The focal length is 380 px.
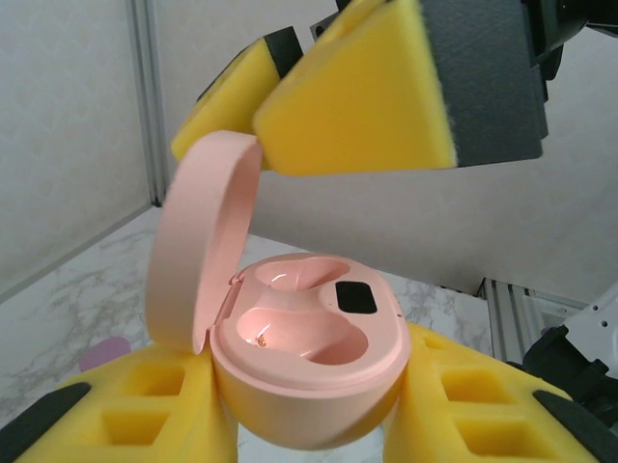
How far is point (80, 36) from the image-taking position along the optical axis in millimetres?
599

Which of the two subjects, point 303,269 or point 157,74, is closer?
point 303,269

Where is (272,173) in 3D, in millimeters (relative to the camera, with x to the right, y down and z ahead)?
(-69, -120, 784)

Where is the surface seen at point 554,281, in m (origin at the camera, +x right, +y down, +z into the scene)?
(0.461, 0.093, 0.696)

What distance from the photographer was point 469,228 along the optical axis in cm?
70.1

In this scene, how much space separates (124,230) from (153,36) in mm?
377

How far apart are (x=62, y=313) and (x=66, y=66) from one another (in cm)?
38.3

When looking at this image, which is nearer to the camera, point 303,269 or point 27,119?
point 303,269

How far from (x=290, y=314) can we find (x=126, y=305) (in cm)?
57.6

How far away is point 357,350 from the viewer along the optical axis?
0.071 metres

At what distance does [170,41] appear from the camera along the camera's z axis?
2.358 feet

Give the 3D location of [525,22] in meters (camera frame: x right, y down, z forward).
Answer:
(0.047, -0.045, 0.080)

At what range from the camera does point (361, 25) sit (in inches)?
2.74

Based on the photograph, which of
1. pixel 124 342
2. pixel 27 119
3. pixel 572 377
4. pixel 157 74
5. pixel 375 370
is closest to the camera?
pixel 375 370

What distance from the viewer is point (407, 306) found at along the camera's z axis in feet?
2.109

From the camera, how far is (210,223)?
61 millimetres

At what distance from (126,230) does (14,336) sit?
0.938 feet

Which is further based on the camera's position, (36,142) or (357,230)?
(357,230)

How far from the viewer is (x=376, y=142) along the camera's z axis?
0.075 m

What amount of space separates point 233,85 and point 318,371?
12.1 cm

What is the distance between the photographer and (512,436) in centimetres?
5.7

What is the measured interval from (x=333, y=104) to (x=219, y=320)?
4.7cm

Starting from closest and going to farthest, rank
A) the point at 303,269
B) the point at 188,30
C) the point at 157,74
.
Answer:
the point at 303,269 → the point at 188,30 → the point at 157,74
